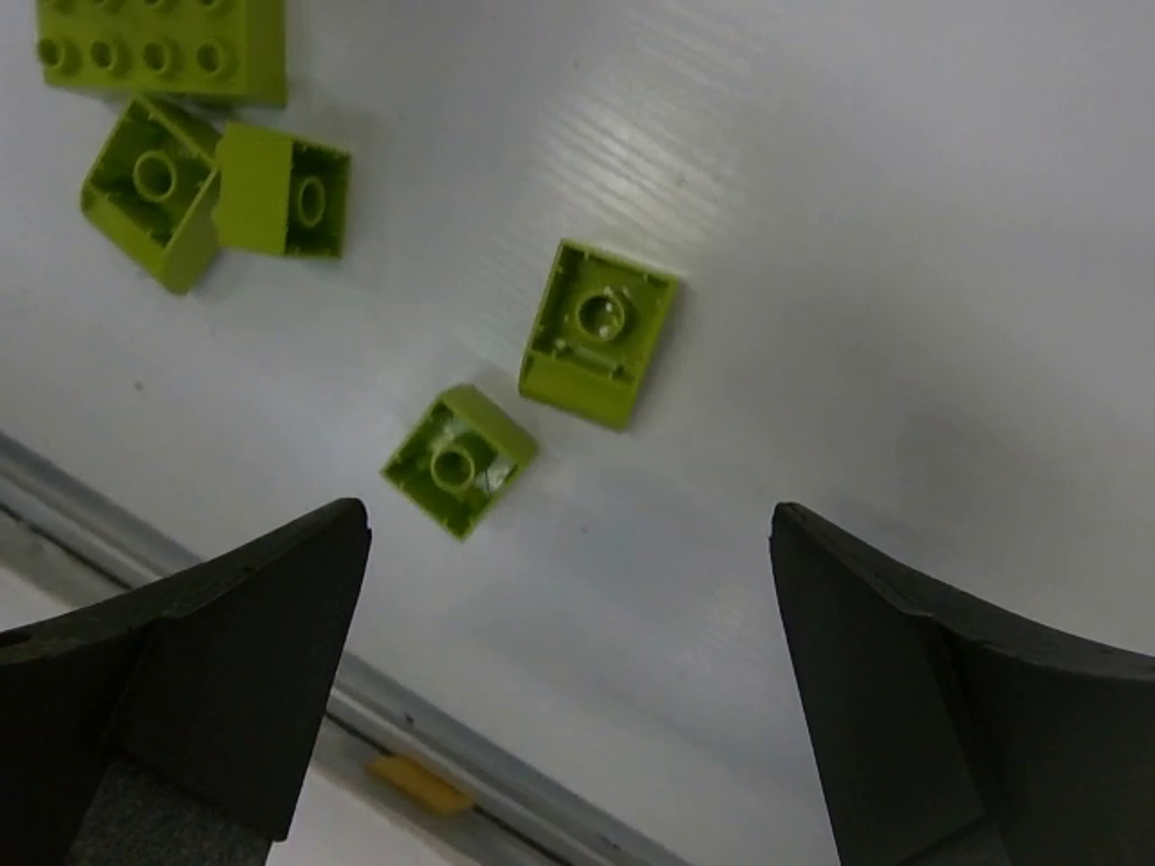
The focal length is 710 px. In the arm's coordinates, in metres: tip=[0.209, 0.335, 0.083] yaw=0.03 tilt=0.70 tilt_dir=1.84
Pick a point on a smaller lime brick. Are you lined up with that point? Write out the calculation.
Smaller lime brick: pixel (466, 451)
Going straight down, the gripper lands at: (619, 451)
Error right in the image ~ -0.039 m
Error up in the image ~ 0.003 m
Image right, in the arm's axes = (cos(yaw), sin(yaw)) = (cos(0.03), sin(0.03)) = (1.000, 0.030)
Image up, in the arm's axes = (-sin(yaw), cos(yaw)) = (-0.030, 1.000)
Move = error right * image right + error up * image up = -0.039 * (1.000, 0.030) + 0.003 * (-0.030, 1.000) = (-0.039, 0.002) m
New position = tip + move = (0.209, 0.335) + (-0.039, 0.002) = (0.170, 0.337) m
Length of the move = sqrt((-0.039)**2 + 0.002**2) = 0.039 m
Lined up (within 0.02 m)? 0.039 >= 0.02, so no
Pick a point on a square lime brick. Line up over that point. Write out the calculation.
Square lime brick: pixel (282, 181)
Going straight down, the gripper lands at: (619, 451)
Error right in the image ~ -0.082 m
Error up in the image ~ 0.075 m
Image right, in the arm's axes = (cos(yaw), sin(yaw)) = (cos(0.03), sin(0.03)) = (1.000, 0.030)
Image up, in the arm's axes = (-sin(yaw), cos(yaw)) = (-0.030, 1.000)
Move = error right * image right + error up * image up = -0.082 * (1.000, 0.030) + 0.075 * (-0.030, 1.000) = (-0.084, 0.073) m
New position = tip + move = (0.209, 0.335) + (-0.084, 0.073) = (0.125, 0.408) m
Length of the move = sqrt((-0.084)**2 + 0.073**2) = 0.111 m
Lined up before moving (within 0.02 m)? 0.111 >= 0.02, so no
